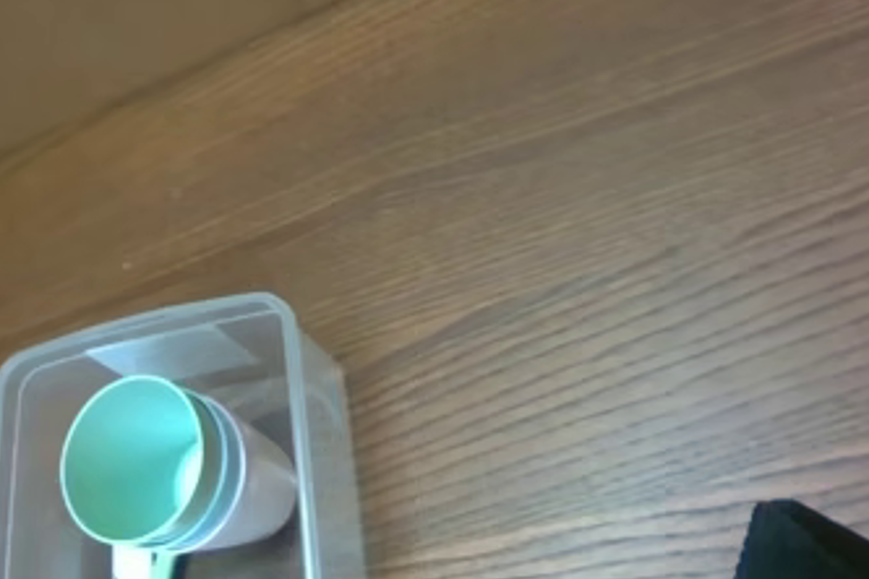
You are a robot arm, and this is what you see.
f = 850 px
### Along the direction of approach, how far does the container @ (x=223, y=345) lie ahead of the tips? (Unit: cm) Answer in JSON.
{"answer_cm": 32.9}

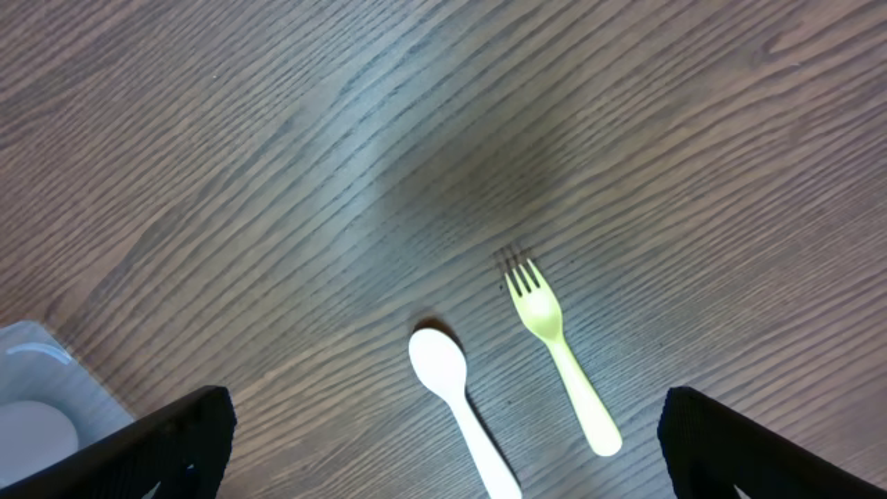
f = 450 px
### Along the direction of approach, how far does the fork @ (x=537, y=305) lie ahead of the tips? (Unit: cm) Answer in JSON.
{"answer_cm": 16.9}

